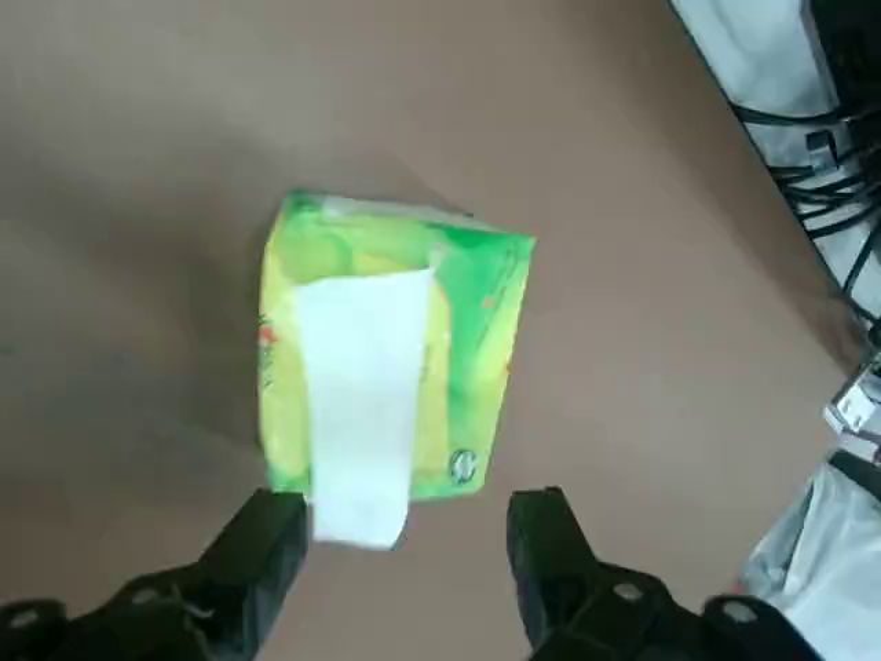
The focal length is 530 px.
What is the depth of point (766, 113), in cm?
32.7
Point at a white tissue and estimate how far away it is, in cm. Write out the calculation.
Location: (362, 327)
Opposite edges: (336, 540), (364, 277)
Span in the image = √((364 − 336)² + (540 − 277)²) = 264 px
Real span ≈ 11.1 cm
Distance from the camera = focal length × real span / span in the image = 530 × 11.1 / 264 = 22.3 cm
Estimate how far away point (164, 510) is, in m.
0.26
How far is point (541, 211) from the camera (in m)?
0.29
